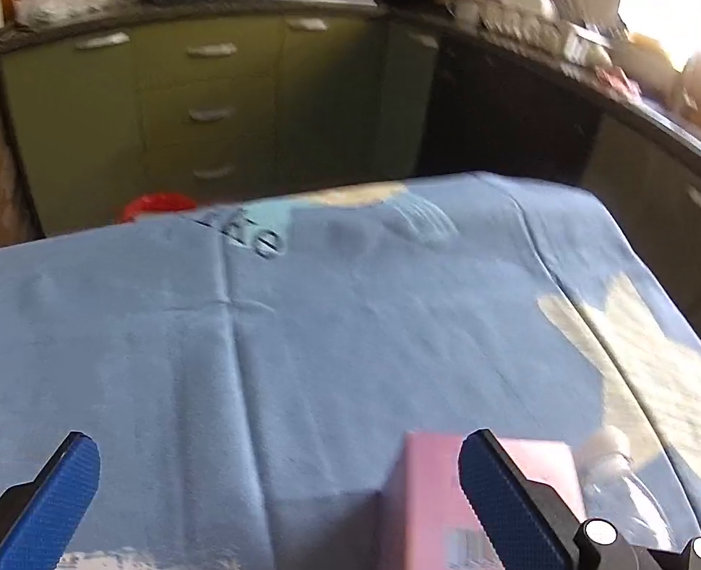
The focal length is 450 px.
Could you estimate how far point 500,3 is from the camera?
1.218 metres

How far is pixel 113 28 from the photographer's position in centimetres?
98.0

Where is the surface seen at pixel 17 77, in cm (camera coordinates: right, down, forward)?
(-90.4, -62.4, 90.1)

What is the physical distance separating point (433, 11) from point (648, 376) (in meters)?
1.568

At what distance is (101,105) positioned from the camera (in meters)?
1.104

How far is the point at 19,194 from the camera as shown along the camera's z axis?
1.070m

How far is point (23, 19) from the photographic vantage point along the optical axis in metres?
0.942

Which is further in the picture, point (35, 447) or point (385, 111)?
point (385, 111)

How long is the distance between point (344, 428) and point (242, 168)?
140.7 cm

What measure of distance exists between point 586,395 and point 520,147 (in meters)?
0.990

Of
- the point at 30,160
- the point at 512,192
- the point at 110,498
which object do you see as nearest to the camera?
the point at 110,498

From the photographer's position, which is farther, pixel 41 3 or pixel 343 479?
pixel 41 3

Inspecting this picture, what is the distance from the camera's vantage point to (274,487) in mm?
190

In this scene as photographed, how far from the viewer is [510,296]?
0.322 meters

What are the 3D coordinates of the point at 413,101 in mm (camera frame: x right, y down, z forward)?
(230, -622, 1424)

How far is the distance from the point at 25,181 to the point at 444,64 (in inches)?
53.59

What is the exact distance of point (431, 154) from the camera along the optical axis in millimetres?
1431

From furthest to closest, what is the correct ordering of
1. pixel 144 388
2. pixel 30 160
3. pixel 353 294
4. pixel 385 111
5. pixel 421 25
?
pixel 385 111
pixel 421 25
pixel 30 160
pixel 353 294
pixel 144 388

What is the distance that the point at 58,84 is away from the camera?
0.987m

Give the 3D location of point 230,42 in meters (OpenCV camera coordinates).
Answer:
(-0.337, -0.756, 1.192)

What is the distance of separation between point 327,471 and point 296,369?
6.3 cm

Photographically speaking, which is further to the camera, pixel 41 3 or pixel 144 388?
pixel 41 3

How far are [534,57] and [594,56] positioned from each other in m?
0.346
